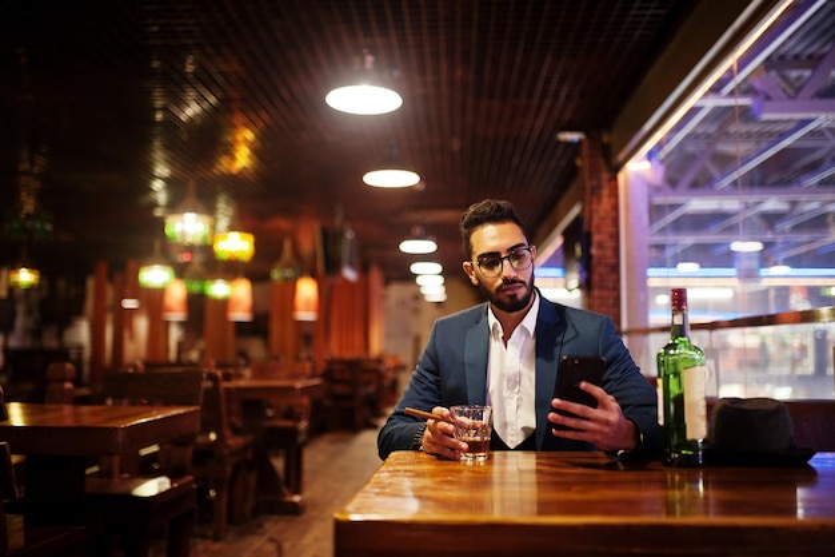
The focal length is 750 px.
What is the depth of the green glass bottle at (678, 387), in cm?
160.7
